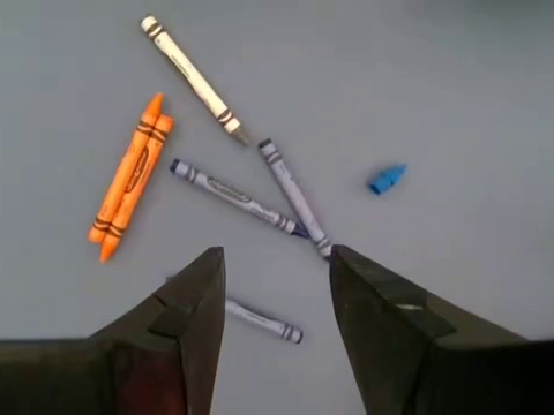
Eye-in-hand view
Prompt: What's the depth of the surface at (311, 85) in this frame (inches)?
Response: ~8.9 in.

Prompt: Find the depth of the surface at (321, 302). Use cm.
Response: ~24.3 cm.

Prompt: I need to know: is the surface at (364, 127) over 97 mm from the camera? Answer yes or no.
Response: Yes.

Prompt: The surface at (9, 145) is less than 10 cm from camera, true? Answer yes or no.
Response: No.

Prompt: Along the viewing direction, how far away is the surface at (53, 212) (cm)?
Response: ~20.5 cm.

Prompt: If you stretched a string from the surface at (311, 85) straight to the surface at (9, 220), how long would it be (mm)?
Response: ~193 mm.

